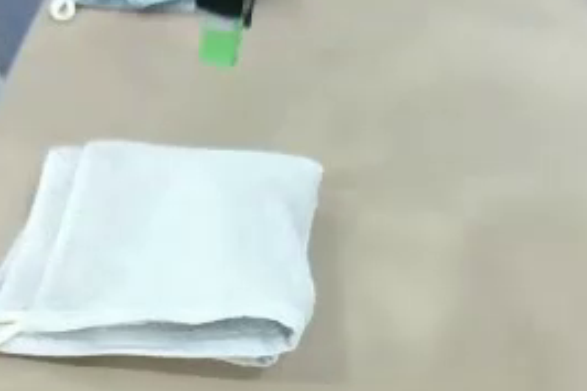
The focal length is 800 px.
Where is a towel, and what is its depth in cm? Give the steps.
Location: (155, 250)
Edge pixels: (12, 245), (307, 262)
Size in pixels = √((307 − 12)² + (262 − 245)²) = 295 px
True size ≈ 19.5 cm
Depth = focal length × true size / size in pixels = 800 × 19.5 / 295 = 52.9 cm
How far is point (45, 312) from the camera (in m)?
0.48
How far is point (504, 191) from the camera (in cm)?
57.9
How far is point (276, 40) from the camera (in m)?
0.70
